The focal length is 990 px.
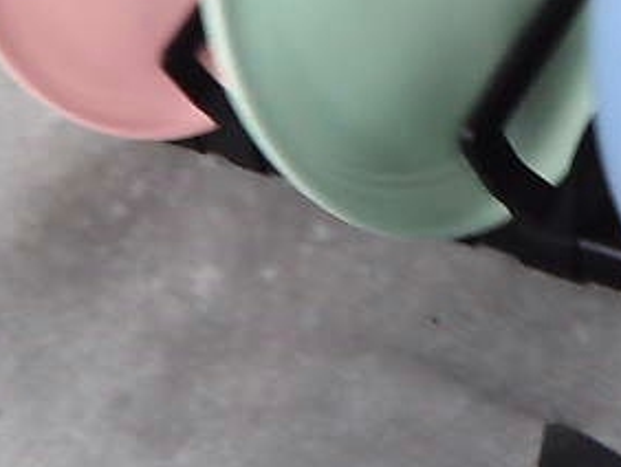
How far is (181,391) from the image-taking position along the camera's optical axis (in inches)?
17.25

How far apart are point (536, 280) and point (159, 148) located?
22.9 cm

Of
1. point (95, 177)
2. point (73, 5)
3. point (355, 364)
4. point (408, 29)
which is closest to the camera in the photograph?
point (408, 29)

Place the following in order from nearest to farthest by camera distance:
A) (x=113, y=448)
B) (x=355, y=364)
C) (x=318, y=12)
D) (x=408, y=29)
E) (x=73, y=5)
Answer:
(x=318, y=12), (x=408, y=29), (x=355, y=364), (x=113, y=448), (x=73, y=5)

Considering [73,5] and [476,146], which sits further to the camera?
[73,5]

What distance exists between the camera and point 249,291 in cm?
45.3

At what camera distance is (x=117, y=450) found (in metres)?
0.436

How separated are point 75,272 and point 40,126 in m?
0.130

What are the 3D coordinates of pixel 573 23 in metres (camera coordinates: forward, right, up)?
(0.398, 0.099, 0.081)

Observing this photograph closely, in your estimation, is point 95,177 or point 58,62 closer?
point 58,62

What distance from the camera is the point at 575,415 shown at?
1.181ft

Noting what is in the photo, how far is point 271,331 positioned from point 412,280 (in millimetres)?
65

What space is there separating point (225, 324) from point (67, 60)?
14.7cm

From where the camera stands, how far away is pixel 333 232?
17.74 inches

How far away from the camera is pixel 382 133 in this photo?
1.212ft

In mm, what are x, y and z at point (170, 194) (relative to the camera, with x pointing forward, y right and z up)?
(515, -73, 20)

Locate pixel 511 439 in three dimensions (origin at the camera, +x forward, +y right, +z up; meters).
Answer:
(0.364, 0.070, -0.072)

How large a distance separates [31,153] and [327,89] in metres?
0.295

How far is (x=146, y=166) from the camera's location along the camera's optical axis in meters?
0.535

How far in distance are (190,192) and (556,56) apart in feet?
0.645

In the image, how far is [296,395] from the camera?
1.348 feet

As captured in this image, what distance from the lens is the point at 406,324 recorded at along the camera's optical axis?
1.338ft
